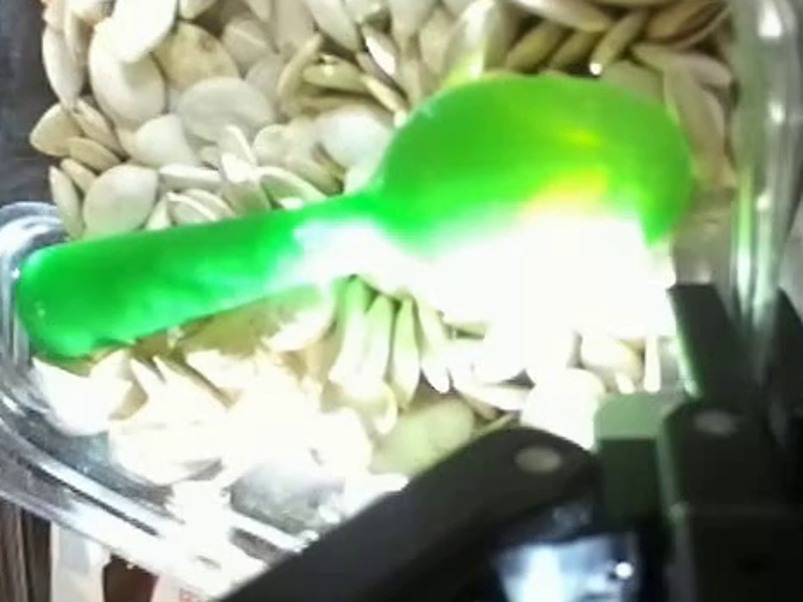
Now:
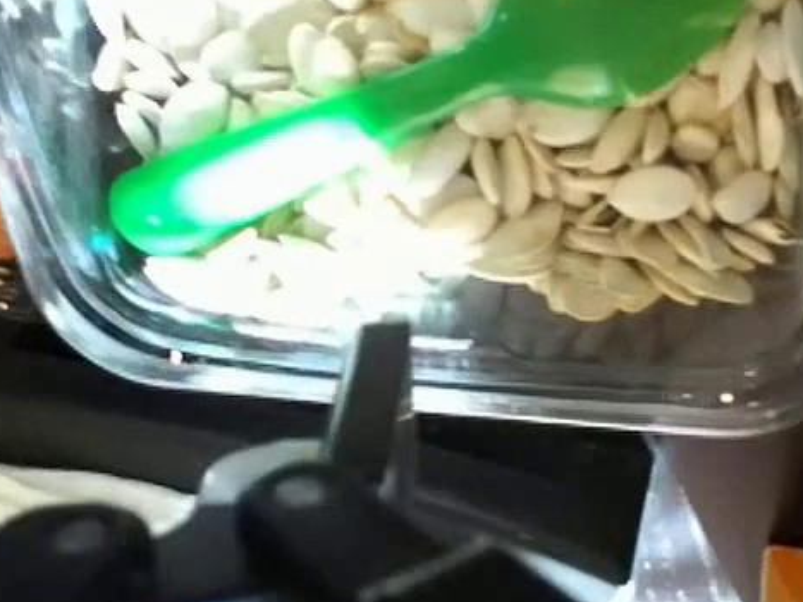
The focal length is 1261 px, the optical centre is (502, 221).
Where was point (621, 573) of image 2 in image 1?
out of view
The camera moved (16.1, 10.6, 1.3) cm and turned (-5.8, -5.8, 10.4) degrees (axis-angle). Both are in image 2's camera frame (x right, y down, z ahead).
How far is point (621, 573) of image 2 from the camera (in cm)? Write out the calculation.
Same point in image 1: out of view, so can't triangulate
Estimated depth ≈ 35.5 cm
